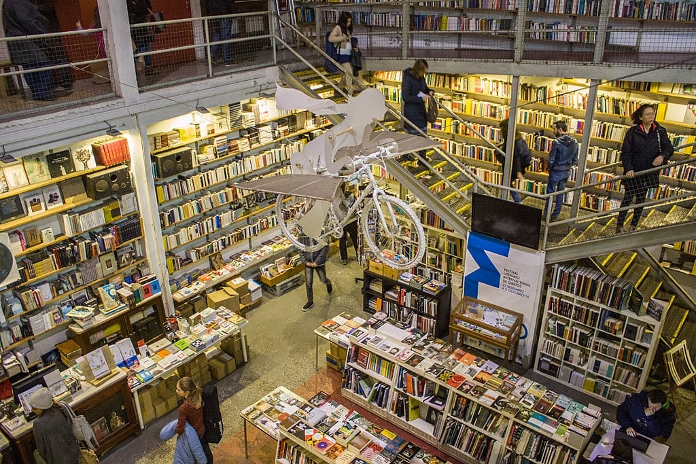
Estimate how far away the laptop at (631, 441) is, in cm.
533.2
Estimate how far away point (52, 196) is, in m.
7.293
